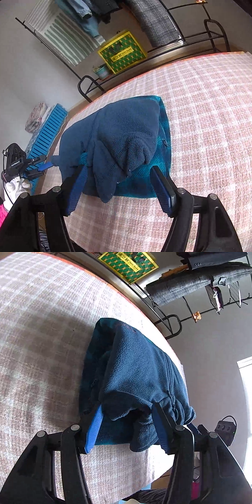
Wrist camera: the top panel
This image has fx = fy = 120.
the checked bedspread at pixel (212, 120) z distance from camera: 19.6 centimeters
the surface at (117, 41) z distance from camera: 73.0 centimeters
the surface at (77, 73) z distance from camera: 141.8 centimeters
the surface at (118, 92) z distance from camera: 50.6 centimeters
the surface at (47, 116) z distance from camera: 177.7 centimeters
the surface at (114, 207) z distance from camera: 21.2 centimeters
